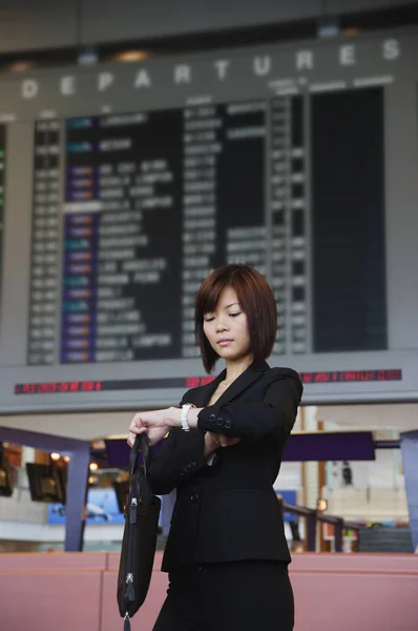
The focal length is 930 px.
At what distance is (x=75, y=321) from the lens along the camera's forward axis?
446 cm

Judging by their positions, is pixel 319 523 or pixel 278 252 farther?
pixel 319 523

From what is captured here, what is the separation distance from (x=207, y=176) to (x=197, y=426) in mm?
2818

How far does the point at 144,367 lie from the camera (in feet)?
14.1

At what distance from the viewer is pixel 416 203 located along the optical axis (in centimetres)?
417

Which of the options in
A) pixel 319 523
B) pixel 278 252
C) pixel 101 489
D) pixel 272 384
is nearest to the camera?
pixel 272 384

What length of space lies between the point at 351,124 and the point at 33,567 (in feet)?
8.00

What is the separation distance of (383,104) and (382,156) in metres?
0.26

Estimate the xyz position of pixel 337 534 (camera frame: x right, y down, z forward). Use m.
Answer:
(1.05, 1.79, 7.59)

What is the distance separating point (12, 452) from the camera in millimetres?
8188

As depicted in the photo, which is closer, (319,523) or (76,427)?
(76,427)

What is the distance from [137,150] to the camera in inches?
181

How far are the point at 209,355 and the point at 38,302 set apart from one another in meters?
2.60

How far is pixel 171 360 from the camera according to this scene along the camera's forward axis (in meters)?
4.28

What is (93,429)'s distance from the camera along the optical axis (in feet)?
14.8

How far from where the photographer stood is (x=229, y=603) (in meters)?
1.75

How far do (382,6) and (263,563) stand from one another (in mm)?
3416

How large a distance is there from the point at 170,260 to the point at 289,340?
701mm

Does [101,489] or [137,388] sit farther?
[101,489]

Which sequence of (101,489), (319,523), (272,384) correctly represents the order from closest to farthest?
(272,384), (319,523), (101,489)

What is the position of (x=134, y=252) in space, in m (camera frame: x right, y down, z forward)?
(-0.36, -0.30, 4.45)

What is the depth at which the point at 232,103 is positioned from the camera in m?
4.53

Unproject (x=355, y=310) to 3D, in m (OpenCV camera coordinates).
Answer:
(0.66, -0.02, 4.14)
